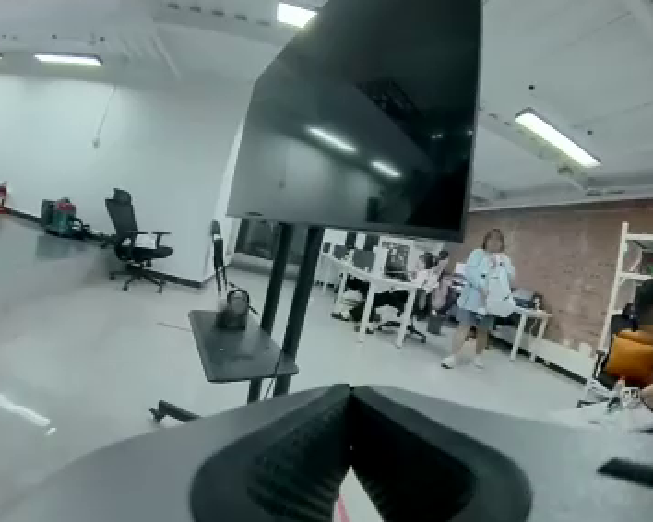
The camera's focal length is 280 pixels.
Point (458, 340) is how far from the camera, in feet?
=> 9.7 ft
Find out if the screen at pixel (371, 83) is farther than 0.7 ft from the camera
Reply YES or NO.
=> YES
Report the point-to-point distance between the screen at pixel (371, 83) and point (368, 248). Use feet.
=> 10.3 ft
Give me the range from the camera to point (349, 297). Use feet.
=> 12.9 ft
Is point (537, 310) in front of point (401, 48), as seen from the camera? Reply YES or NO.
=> NO
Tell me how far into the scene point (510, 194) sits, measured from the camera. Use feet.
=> 15.8 ft
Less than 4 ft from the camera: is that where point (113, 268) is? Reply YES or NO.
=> NO
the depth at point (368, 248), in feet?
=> 11.7 ft
